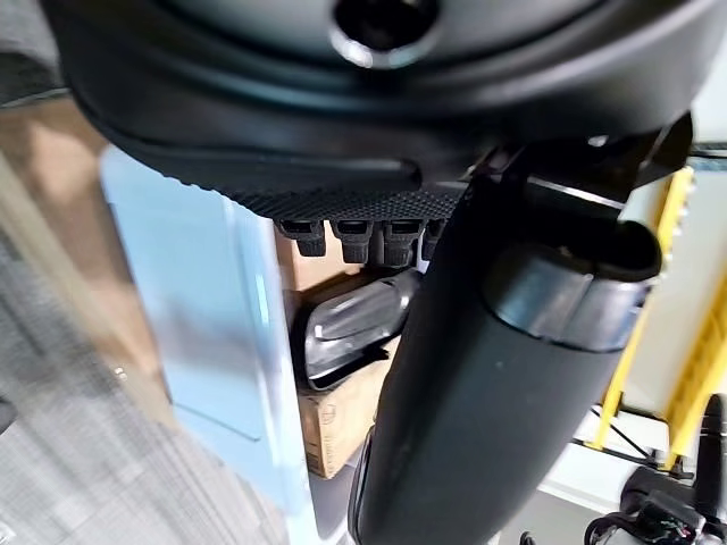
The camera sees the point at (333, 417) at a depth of 0.49m.
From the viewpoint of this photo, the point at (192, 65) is 0.04m away.
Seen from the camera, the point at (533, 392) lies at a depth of 0.06m.
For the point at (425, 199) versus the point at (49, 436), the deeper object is the point at (49, 436).
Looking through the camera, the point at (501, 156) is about 0.05m away.
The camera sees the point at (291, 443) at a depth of 0.38m.
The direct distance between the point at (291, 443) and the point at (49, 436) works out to 0.47m.
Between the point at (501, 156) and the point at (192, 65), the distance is 0.04m.
